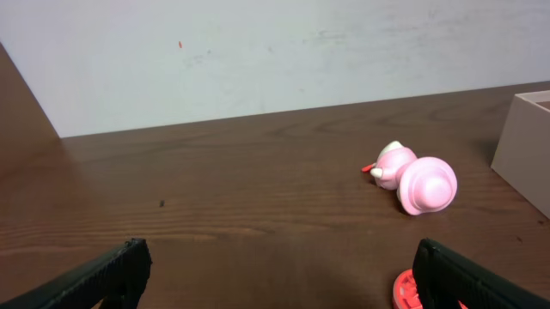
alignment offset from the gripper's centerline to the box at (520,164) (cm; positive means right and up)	28.8, -8.1
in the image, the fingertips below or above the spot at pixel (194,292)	above
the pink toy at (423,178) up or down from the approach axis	down
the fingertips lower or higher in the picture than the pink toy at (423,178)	lower
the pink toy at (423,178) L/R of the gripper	right
